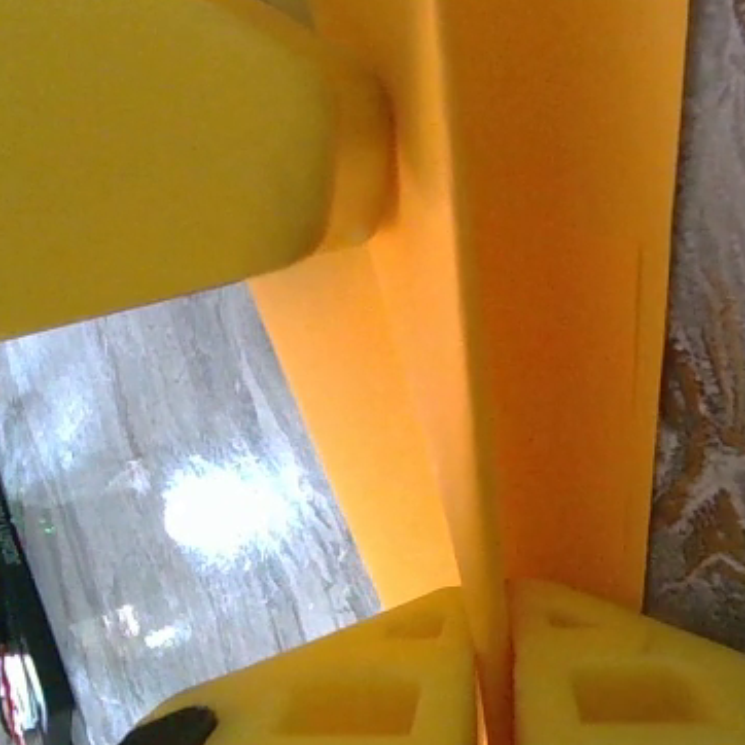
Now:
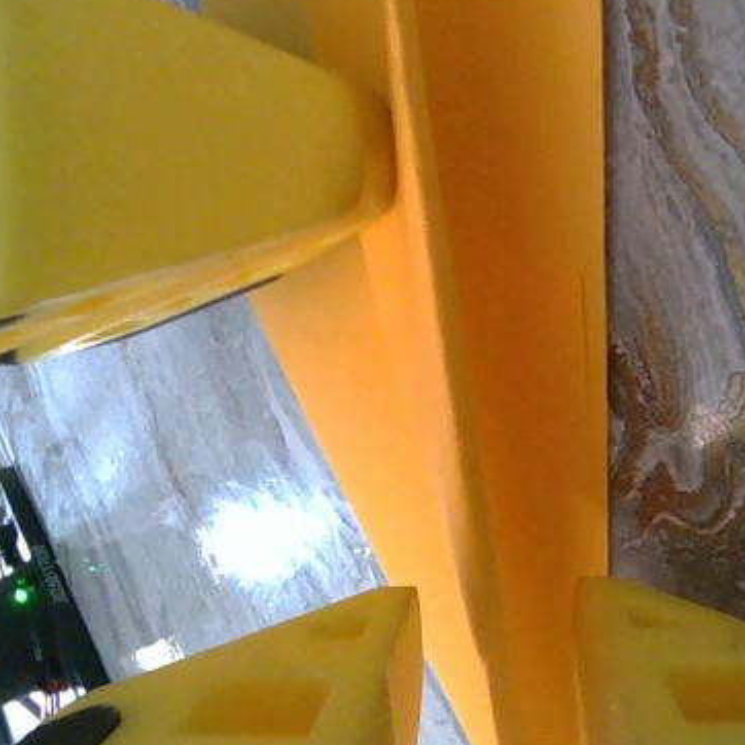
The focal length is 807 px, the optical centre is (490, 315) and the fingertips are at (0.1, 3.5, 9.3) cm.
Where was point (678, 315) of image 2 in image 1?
out of view
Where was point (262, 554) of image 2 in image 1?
[222, 538]
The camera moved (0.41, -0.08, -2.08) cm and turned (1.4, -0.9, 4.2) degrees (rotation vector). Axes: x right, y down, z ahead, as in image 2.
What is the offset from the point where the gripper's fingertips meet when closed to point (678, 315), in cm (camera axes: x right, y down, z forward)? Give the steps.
Same point in image 1: out of view, so can't triangulate
Depth ≈ 9.1 cm
Right of the camera = (x - centre x) * depth / focal length = (678 - 490) * 9.1 / 807 = 2.1 cm
Down from the camera = (y - centre y) * depth / focal length = (315 - 315) * 9.1 / 807 = 0.0 cm
Offset = (right, down, depth) - fingertips = (2.1, 0.0, 9.1) - (0.1, 3.5, 9.3) = (2.0, -3.5, -0.2) cm
Between the fingers? no
